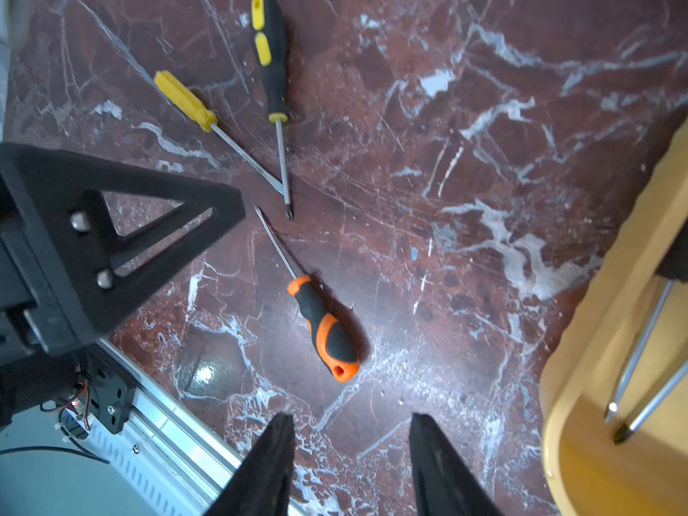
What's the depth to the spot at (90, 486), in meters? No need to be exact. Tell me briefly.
It's roughly 0.37 m from the lens.

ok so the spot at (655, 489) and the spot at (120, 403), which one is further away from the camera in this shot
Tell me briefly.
Probably the spot at (120, 403).

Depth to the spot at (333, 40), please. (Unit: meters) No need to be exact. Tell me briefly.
Close to 0.22 m.

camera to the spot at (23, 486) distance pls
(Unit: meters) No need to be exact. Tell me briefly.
The spot at (23, 486) sits about 0.44 m away.

